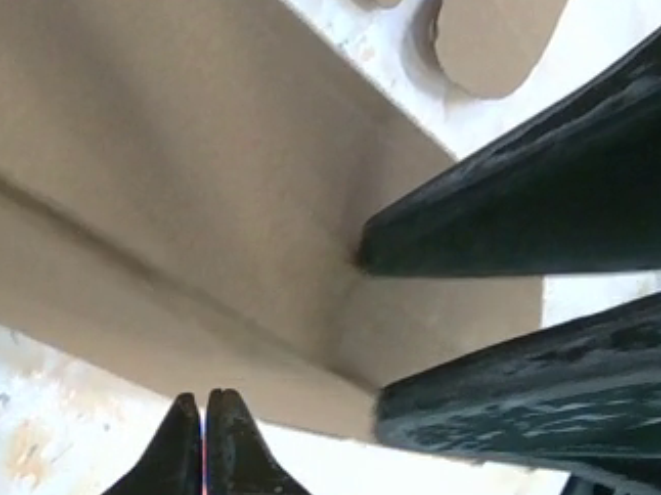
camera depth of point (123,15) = 10.7 centimetres
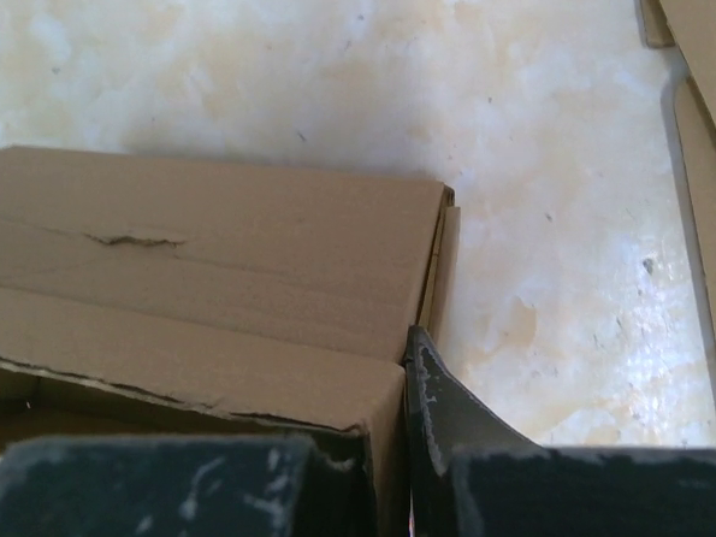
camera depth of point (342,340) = 12.3 centimetres
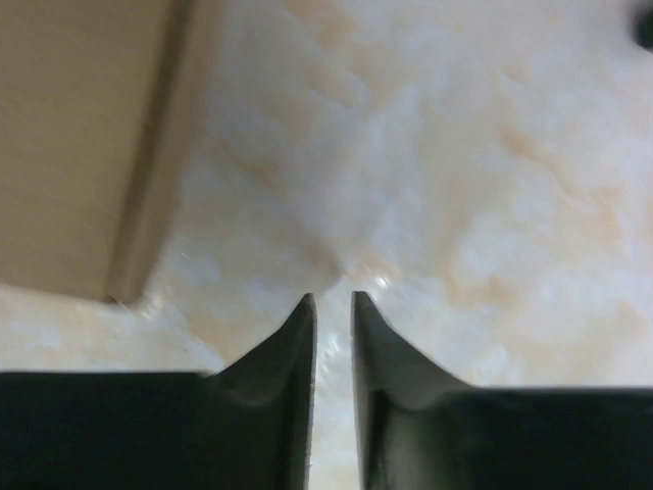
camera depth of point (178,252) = 15.1 centimetres
